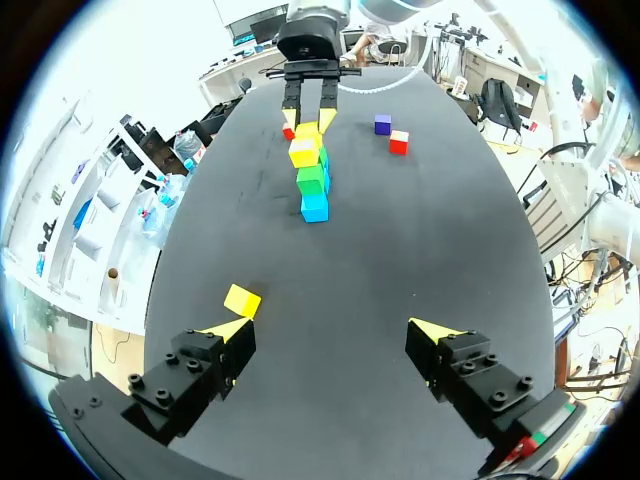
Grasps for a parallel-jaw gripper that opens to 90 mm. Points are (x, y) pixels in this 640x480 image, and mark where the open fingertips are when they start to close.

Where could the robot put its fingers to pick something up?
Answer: [[288, 167], [328, 160]]

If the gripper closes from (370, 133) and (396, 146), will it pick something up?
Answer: No

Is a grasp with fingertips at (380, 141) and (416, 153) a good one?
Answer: Yes

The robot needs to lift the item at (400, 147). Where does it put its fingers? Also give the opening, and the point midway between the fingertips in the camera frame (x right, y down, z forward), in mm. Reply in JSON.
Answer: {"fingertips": [[384, 144], [412, 148]], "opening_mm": 50, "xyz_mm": [121, -172, 328]}

